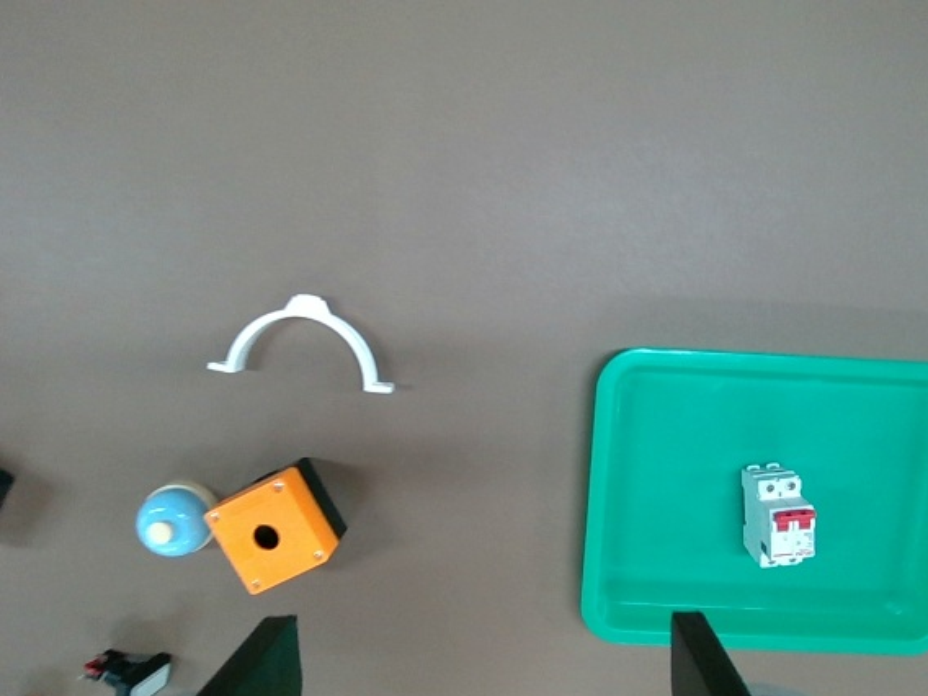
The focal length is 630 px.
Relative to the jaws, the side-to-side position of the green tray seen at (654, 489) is 13 cm right.
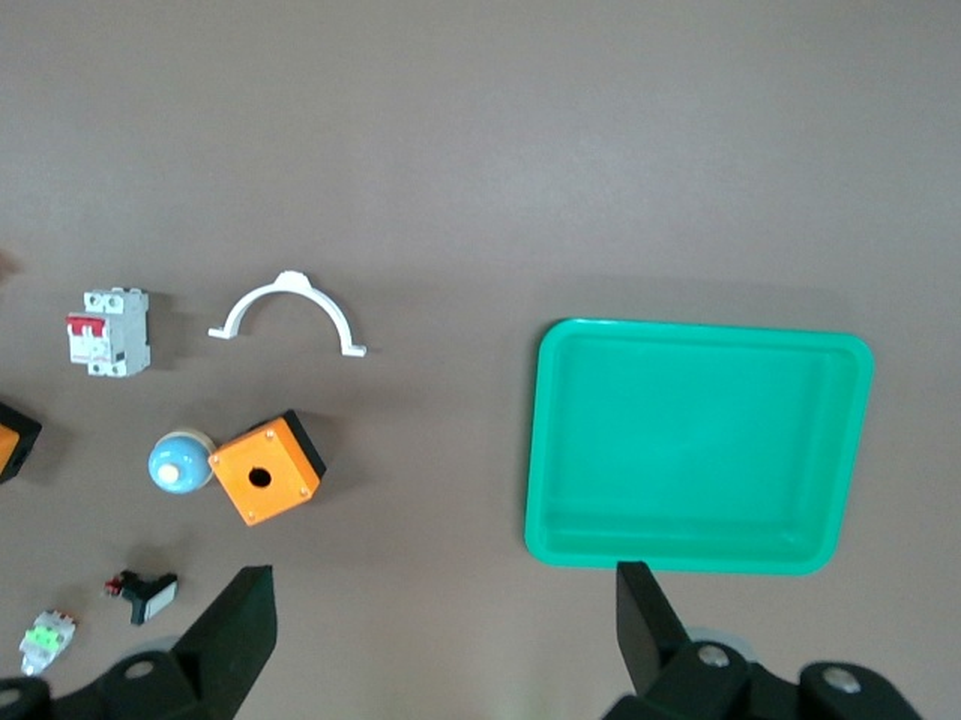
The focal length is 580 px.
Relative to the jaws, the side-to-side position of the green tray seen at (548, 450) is 8 cm right.
